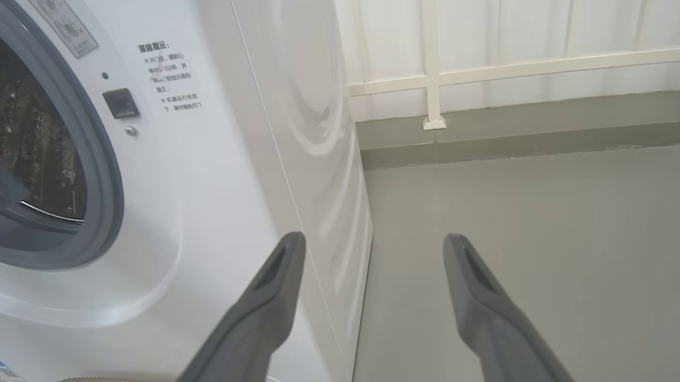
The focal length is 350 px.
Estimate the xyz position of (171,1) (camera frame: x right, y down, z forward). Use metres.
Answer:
(-0.102, -0.115, 0.225)

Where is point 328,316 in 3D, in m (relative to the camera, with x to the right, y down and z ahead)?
(-0.015, 0.154, 0.424)

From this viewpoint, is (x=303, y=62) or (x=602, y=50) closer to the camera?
(x=303, y=62)

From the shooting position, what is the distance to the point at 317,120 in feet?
1.48

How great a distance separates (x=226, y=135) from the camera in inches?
10.41

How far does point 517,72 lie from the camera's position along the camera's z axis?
3.374 ft

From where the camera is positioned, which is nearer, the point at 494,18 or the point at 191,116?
the point at 191,116

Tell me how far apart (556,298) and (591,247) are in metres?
0.17

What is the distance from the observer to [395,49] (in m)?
1.10

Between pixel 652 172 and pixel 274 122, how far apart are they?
98.9cm

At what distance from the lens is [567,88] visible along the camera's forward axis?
3.718 ft

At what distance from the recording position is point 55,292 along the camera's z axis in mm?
435

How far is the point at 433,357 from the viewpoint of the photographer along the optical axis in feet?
1.73

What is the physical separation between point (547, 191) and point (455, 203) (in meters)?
0.23

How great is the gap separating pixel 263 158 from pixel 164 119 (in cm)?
7.5

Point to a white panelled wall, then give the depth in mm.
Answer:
(549,1), 954 mm

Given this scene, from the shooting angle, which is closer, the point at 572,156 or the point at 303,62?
the point at 303,62

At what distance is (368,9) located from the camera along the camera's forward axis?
3.468ft
